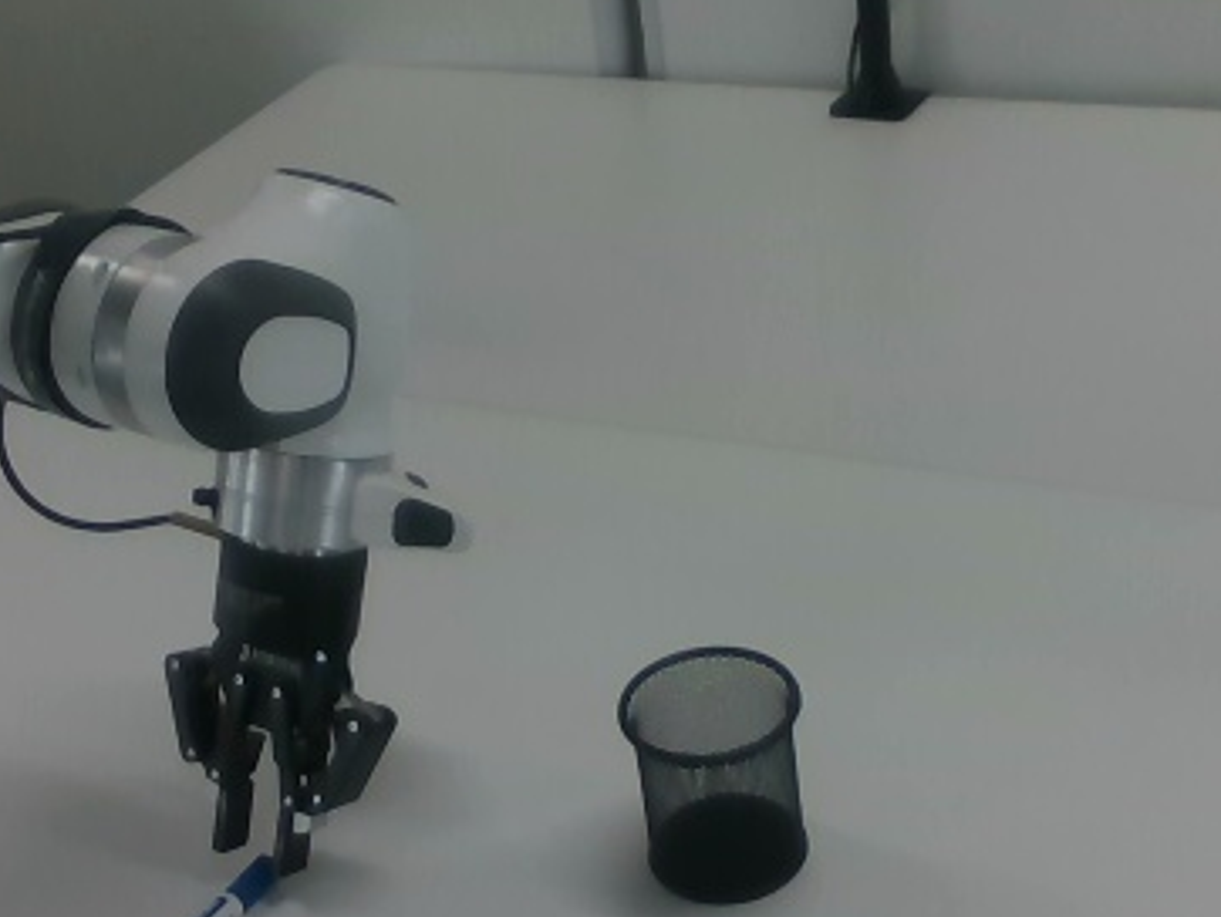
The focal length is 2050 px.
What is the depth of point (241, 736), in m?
1.068
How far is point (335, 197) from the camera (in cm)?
97.0
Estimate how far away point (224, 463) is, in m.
1.010
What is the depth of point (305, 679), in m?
1.038
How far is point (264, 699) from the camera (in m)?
1.054
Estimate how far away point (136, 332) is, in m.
0.903
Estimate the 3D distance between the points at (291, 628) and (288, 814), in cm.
10.4
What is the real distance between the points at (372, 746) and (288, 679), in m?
0.055
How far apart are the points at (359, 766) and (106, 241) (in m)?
0.292
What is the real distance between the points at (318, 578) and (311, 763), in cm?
11.0
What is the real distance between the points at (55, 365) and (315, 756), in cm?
25.0
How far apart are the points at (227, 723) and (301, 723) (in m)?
0.045
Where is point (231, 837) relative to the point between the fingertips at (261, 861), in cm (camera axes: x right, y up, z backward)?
-1.7, 1.2, -0.3
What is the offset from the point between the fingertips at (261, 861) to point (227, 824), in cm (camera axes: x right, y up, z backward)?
-1.8, 2.0, 0.2
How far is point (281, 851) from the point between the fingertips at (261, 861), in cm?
2.8
